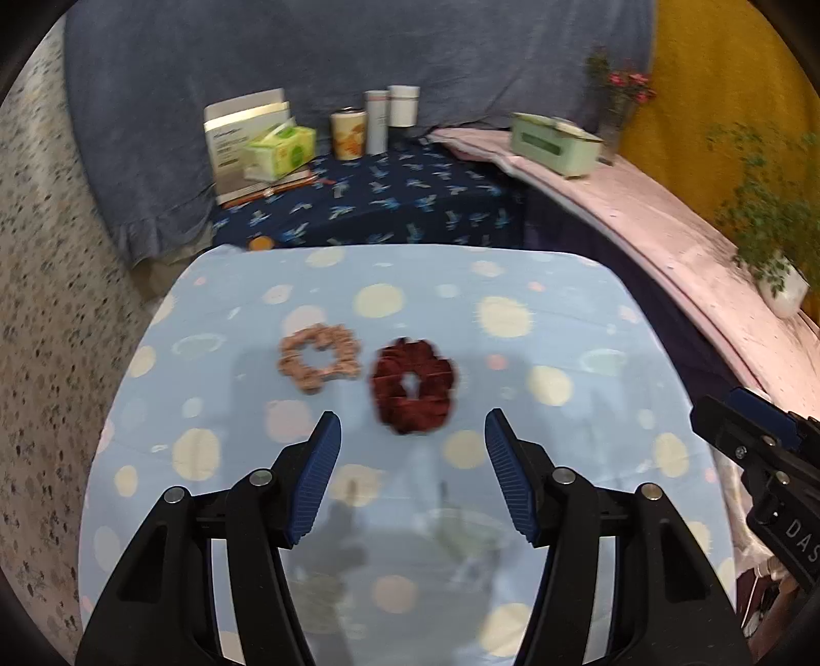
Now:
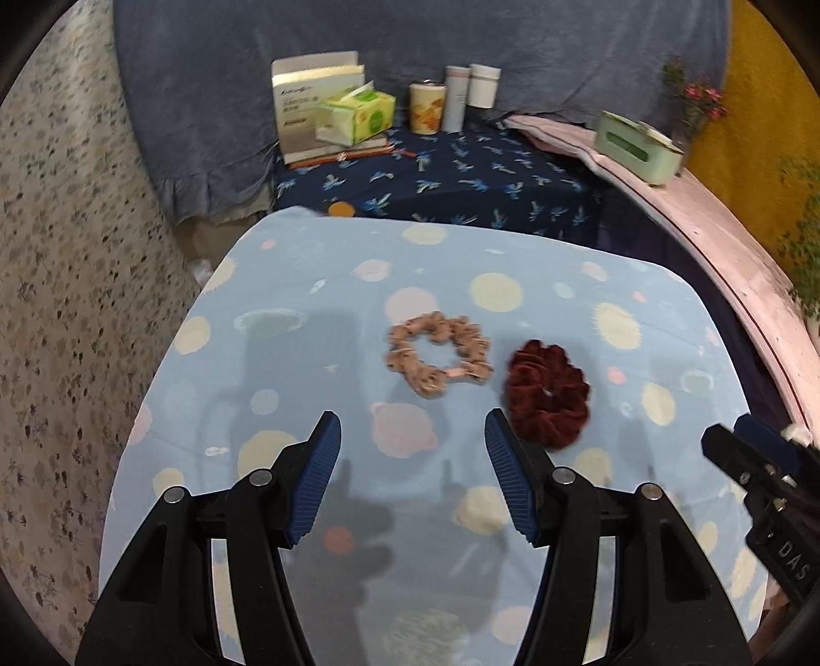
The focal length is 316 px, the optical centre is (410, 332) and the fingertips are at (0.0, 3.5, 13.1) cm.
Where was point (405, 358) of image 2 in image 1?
[288, 363]
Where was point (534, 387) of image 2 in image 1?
[389, 377]
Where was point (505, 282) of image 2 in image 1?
[388, 290]
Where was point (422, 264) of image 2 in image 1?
[317, 284]
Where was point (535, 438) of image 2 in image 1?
[394, 422]
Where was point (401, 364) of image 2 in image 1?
[287, 368]
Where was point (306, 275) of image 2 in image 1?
[226, 304]
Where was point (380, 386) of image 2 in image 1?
[274, 388]
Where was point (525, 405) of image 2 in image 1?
[383, 393]
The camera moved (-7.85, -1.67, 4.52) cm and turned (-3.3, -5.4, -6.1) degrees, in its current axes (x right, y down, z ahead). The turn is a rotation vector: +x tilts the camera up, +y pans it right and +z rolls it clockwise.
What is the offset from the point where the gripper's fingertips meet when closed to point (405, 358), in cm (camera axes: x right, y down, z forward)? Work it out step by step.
Match in image 1: (288, 363)
Lens distortion: too large to triangulate
Depth: about 22.5 cm
Right of the camera = (x - centre x) * depth / focal length = (405 - 410) * 22.5 / 316 = -0.4 cm
Down from the camera = (y - centre y) * depth / focal length = (358 - 332) * 22.5 / 316 = 1.9 cm
From the fingertips = (right, down, depth) - fingertips = (-0.4, 1.9, 22.5) - (0.0, 3.5, 13.1) = (-0.4, -1.6, 9.4) cm
Between the fingers? no
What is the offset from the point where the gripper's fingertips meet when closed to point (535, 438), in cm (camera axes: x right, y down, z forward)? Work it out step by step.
Match in image 1: (394, 422)
Lens distortion: too large to triangulate
Depth: about 18.8 cm
Right of the camera: about 8.2 cm
Down from the camera: about 7.0 cm
From the fingertips = (right, down, depth) - fingertips = (8.2, 7.0, 18.8) - (0.0, 3.5, 13.1) = (8.2, 3.5, 5.7) cm
Between the fingers? no
